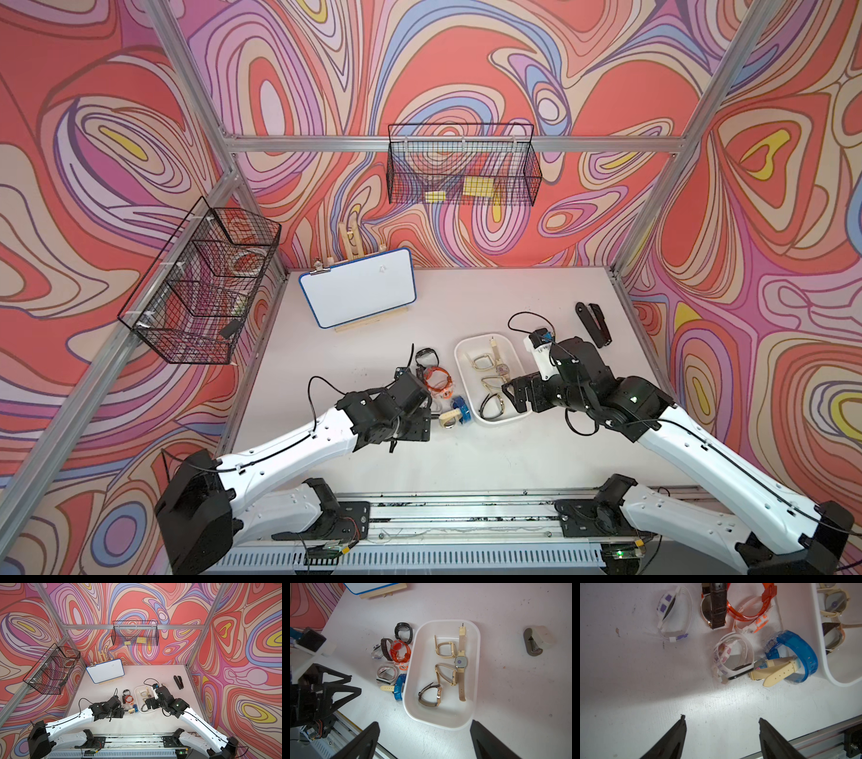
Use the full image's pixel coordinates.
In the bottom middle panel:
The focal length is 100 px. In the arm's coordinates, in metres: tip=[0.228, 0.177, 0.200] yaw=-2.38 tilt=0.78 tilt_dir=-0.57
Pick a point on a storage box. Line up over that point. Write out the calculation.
Storage box: at (450, 715)
Going straight down, the gripper lands at: (442, 711)
Gap right in the picture ~ 0.020 m
Gap up in the picture ~ -0.009 m
Picture right, in the arm's axes = (cos(yaw), sin(yaw)) = (cos(-2.38), sin(-2.38)) = (-0.724, -0.690)
Picture up, in the arm's axes = (-sin(yaw), cos(yaw)) = (0.690, -0.724)
Move = gap right * picture right + gap up * picture up = 0.020 * (-0.724, -0.690) + (-0.009) * (0.690, -0.724) = (-0.021, -0.007) m
New position = tip + move = (0.228, 0.177) + (-0.021, -0.007) = (0.207, 0.170) m
Length of the move = sqrt((-0.021)**2 + (-0.007)**2) = 0.022 m
Lined up already (within 0.02 m)? 0.022 >= 0.02, so no
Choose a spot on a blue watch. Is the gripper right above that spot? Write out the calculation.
Blue watch: at (398, 688)
Going straight down, the gripper lands at: (442, 711)
Gap right in the picture ~ -0.107 m
Gap up in the picture ~ 0.053 m
Picture right, in the arm's axes = (cos(yaw), sin(yaw)) = (cos(-2.38), sin(-2.38)) = (-0.724, -0.690)
Picture up, in the arm's axes = (-sin(yaw), cos(yaw)) = (0.690, -0.724)
Move = gap right * picture right + gap up * picture up = -0.107 * (-0.724, -0.690) + 0.053 * (0.690, -0.724) = (0.114, 0.035) m
New position = tip + move = (0.228, 0.177) + (0.114, 0.035) = (0.342, 0.212) m
Length of the move = sqrt(0.114**2 + 0.035**2) = 0.119 m
Lined up (within 0.02 m)? 0.119 >= 0.02, so no
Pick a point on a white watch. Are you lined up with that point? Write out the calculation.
White watch: at (382, 680)
Going straight down, the gripper lands at: (442, 711)
Gap right in the picture ~ -0.189 m
Gap up in the picture ~ 0.084 m
Picture right, in the arm's axes = (cos(yaw), sin(yaw)) = (cos(-2.38), sin(-2.38)) = (-0.724, -0.690)
Picture up, in the arm's axes = (-sin(yaw), cos(yaw)) = (0.690, -0.724)
Move = gap right * picture right + gap up * picture up = -0.189 * (-0.724, -0.690) + 0.084 * (0.690, -0.724) = (0.195, 0.070) m
New position = tip + move = (0.228, 0.177) + (0.195, 0.070) = (0.423, 0.247) m
Length of the move = sqrt(0.195**2 + 0.070**2) = 0.207 m
Lined up (within 0.02 m)? 0.207 >= 0.02, so no
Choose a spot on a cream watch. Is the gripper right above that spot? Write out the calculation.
Cream watch: at (452, 649)
Going straight down, the gripper lands at: (442, 711)
Gap right in the picture ~ 0.036 m
Gap up in the picture ~ 0.152 m
Picture right, in the arm's axes = (cos(yaw), sin(yaw)) = (cos(-2.38), sin(-2.38)) = (-0.724, -0.690)
Picture up, in the arm's axes = (-sin(yaw), cos(yaw)) = (0.690, -0.724)
Move = gap right * picture right + gap up * picture up = 0.036 * (-0.724, -0.690) + 0.152 * (0.690, -0.724) = (0.079, -0.135) m
New position = tip + move = (0.228, 0.177) + (0.079, -0.135) = (0.307, 0.042) m
Length of the move = sqrt(0.079**2 + (-0.135)**2) = 0.156 m
Lined up (within 0.02 m)? 0.156 >= 0.02, so no
